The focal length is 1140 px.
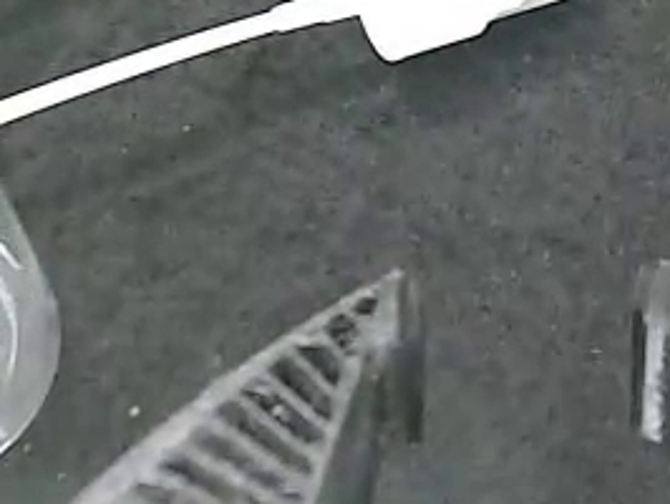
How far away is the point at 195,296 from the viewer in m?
0.183

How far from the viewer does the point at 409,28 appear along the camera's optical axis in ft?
0.607

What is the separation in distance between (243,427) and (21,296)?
0.225ft

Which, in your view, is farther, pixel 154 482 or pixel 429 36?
pixel 429 36

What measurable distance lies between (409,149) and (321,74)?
2.0 centimetres

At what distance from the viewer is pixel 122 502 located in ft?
0.332

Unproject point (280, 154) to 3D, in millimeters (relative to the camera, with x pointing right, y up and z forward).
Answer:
(-9, 16, 190)

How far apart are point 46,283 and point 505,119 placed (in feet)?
0.252

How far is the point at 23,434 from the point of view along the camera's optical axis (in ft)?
0.580

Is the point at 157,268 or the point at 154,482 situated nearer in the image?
the point at 154,482

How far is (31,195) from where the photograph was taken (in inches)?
7.35

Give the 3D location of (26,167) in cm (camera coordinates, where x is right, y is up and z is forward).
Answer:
(-4.7, 1.4, 18.8)

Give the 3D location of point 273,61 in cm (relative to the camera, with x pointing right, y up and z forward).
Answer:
(-1.1, 3.2, 19.5)

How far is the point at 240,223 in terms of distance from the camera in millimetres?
187

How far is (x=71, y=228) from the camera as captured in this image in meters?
0.185

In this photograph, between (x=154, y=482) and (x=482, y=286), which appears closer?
(x=154, y=482)

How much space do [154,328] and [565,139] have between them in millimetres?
73

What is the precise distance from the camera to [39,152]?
0.619 ft

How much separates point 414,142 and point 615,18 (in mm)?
45

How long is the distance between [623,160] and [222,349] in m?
0.073

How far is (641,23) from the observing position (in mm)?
201
